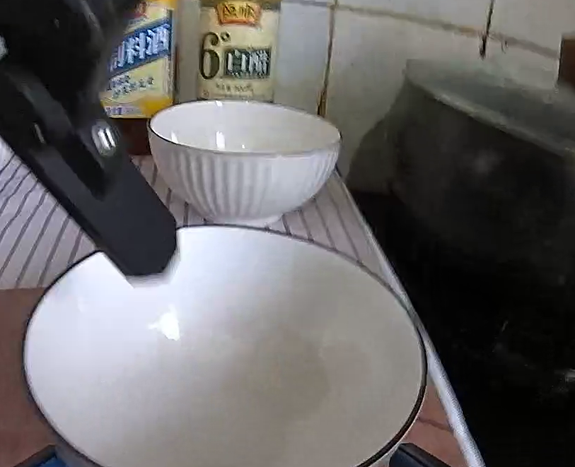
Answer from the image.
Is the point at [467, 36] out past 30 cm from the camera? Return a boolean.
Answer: true
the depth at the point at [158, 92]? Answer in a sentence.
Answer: I'd say 39.9 cm.
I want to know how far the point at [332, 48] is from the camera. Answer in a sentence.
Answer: It's about 46.8 cm away.
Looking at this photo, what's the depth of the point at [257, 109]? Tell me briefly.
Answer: 36.7 cm or so.
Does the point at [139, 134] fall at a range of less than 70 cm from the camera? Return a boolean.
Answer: true
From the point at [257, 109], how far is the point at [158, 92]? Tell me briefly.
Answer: ~8.9 cm
